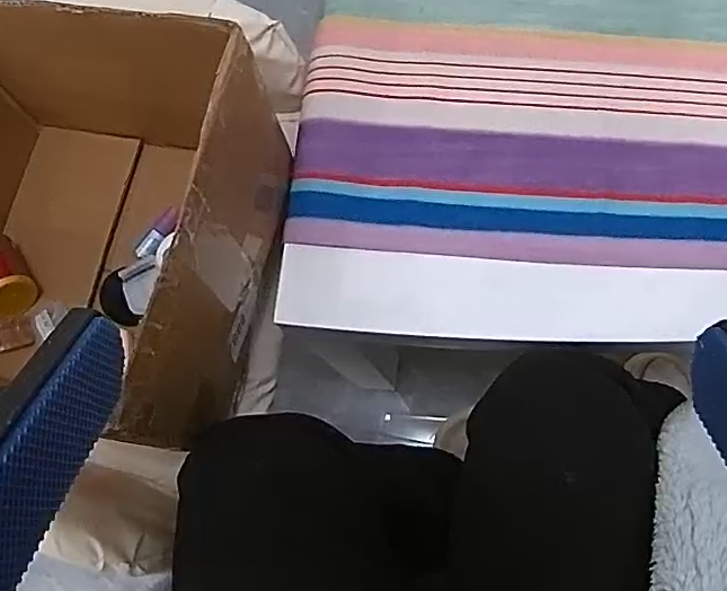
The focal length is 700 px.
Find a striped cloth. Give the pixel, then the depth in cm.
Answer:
(597,77), 56.8 cm

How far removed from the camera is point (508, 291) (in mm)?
536

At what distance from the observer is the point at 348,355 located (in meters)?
0.799

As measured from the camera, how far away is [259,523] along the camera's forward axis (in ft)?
1.433

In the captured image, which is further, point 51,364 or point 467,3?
point 467,3

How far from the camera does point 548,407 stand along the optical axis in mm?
446

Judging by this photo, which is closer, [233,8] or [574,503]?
[574,503]

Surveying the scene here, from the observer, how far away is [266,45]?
1.896 feet

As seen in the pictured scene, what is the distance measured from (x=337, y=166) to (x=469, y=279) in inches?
5.79

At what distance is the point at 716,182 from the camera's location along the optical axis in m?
0.530

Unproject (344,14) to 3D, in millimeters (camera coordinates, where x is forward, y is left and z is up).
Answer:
(618, 20, 263)

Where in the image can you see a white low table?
(581,291)

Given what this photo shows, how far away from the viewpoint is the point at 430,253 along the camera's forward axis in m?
0.552

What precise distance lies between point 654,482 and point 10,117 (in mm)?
642

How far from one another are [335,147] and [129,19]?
210 mm

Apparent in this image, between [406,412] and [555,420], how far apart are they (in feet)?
1.817

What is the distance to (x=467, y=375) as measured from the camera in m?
0.976

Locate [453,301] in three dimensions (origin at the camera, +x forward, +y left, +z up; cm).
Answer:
(54.0, -6.9, -0.5)

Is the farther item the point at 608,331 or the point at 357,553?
the point at 608,331
